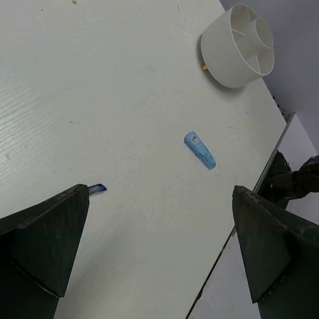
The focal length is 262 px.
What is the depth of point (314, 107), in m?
0.751
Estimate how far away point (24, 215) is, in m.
0.097
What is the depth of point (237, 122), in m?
0.598
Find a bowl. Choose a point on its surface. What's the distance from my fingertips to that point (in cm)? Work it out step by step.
Where the fingertips would meet: at (159, 191), depth ≈ 14.9 cm
Bowl: at (236, 46), depth ≈ 47.0 cm
Forward = object depth - fingertip depth = 47.0 - 14.9 = 32.1 cm
Right of the fingertips ≈ 12.9 cm
Down from the fingertips ≈ -22.6 cm
Straight-line distance = √(forward² + right² + down²) = √(32.1² + 12.9² + (-22.6)²) = 41.3 cm
